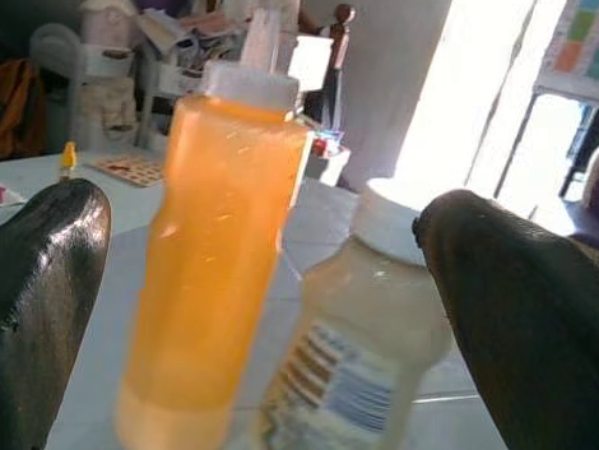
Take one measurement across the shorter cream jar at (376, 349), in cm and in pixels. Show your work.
Real size ≈ 5.3 cm
Edges: (297, 323), (429, 367)
Size in pixels = √((429 - 297)² + (367 - 323)²) = 139 px
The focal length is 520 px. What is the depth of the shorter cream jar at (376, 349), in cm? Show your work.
Distance from the camera = focal length · real size / size in pixels = 520 · 5.3 / 139 = 19.8 cm
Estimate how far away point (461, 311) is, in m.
0.086
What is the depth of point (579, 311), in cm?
6.4
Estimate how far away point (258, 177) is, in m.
0.192
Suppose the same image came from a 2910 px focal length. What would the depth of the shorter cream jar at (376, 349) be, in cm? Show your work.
Distance from the camera = focal length · real size / size in pixels = 2910 · 5.3 / 139 = 111.0 cm
